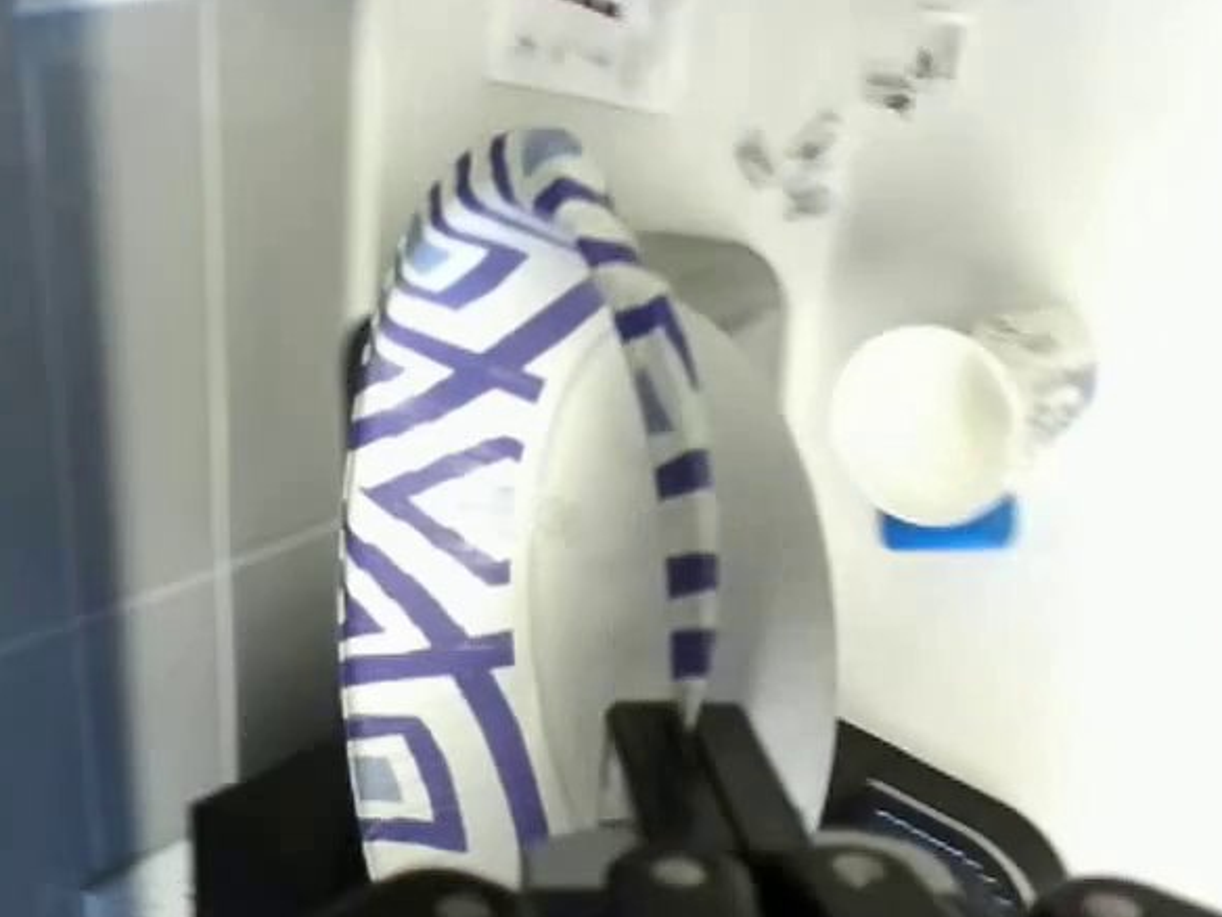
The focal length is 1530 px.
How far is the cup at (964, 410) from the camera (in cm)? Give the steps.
Real size: about 8.5 cm
Opposite edges: (953, 330), (979, 514)
Size in the image = sqrt((979 - 953)^2 + (514 - 330)^2) = 186 px
Distance from the camera = focal length * real size / size in the image = 1530 * 8.5 / 186 = 69.9 cm
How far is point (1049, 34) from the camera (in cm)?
67.6
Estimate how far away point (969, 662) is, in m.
0.802
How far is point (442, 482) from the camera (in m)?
0.211
